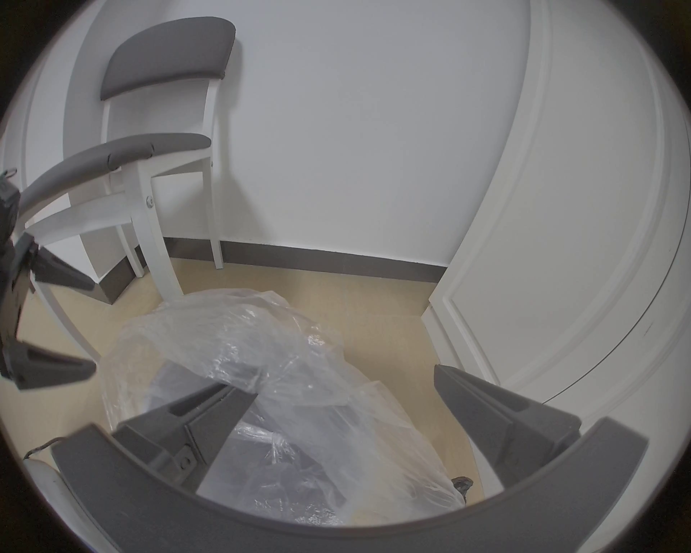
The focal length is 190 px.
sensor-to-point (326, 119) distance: 40 cm.
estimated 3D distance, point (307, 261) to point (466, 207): 64 cm.
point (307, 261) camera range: 68 cm.
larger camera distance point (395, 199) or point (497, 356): Point (395, 199).
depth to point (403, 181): 53 cm.
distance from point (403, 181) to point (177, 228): 80 cm.
